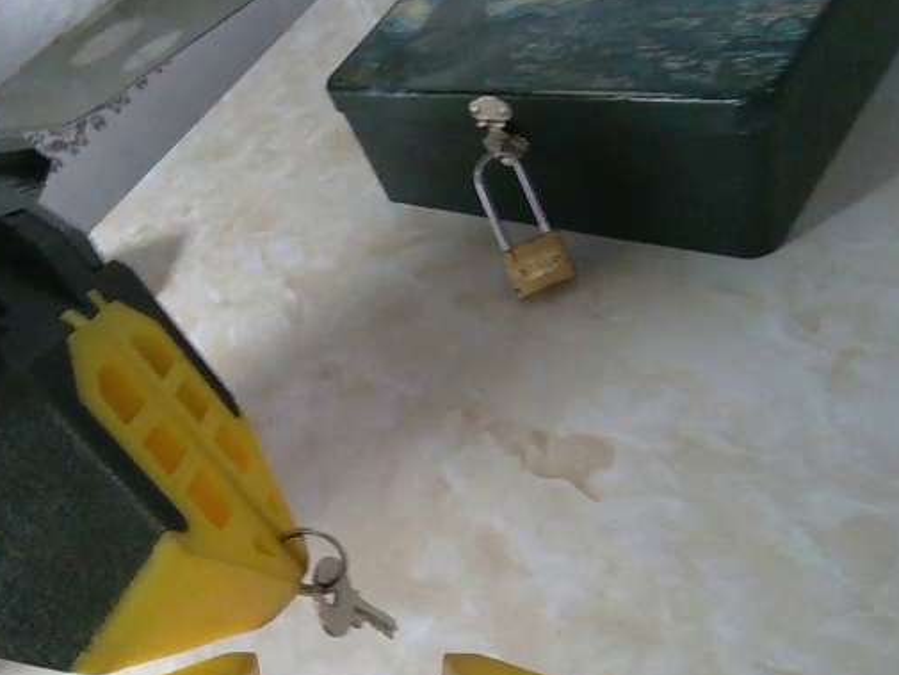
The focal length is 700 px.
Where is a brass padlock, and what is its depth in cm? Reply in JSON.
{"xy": [540, 260], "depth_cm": 34.3}
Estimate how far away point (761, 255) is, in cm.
30.8
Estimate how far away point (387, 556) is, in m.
0.312
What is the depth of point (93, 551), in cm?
10.2
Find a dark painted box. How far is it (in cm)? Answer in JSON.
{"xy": [615, 97], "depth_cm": 28.3}
